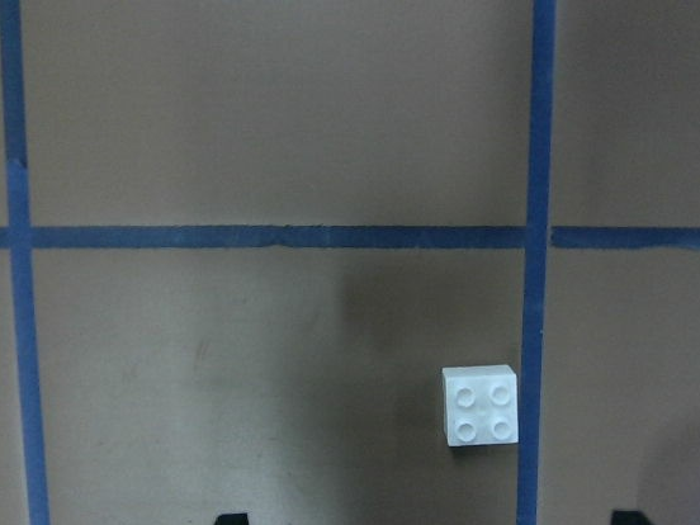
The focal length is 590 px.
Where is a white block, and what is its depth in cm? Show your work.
Location: (479, 406)
Edges: (479, 367), (482, 445)
Apparent size = √((482 - 479)² + (445 - 367)²) = 78 px
True size ≈ 3.3 cm
Distance = focal length · true size / apparent size = 590 · 3.3 / 78 = 25.0 cm
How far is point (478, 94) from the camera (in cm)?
24.6
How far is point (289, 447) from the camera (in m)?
0.261
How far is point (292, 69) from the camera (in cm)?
24.3
